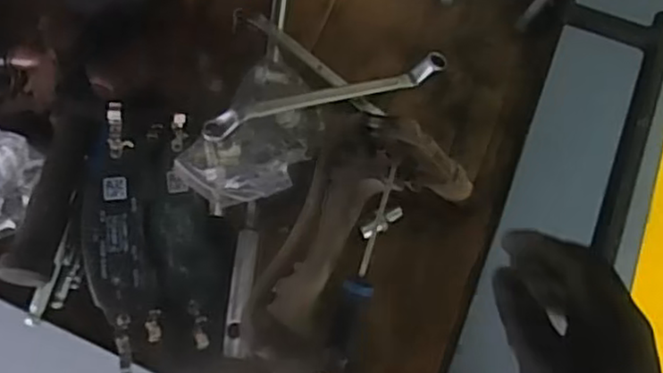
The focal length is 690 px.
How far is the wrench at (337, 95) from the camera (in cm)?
57.5
